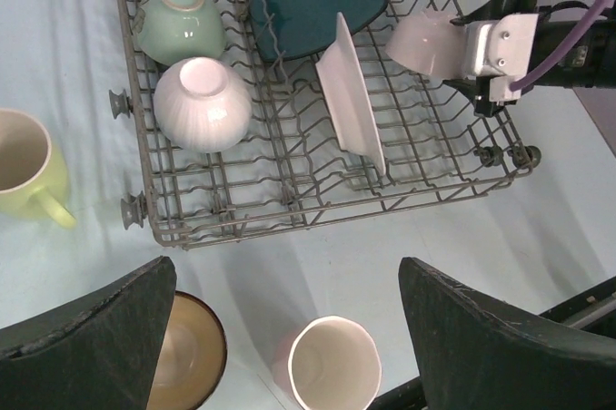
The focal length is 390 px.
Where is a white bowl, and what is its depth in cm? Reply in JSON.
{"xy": [203, 103], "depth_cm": 42.0}
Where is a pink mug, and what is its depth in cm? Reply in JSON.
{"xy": [325, 369], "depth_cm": 40.6}
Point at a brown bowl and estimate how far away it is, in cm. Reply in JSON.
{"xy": [194, 348], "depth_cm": 39.0}
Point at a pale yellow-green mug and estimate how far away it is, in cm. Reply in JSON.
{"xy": [2, 161], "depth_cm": 37.4}
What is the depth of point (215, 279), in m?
0.435
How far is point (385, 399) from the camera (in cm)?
43.9
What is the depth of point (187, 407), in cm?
33.8
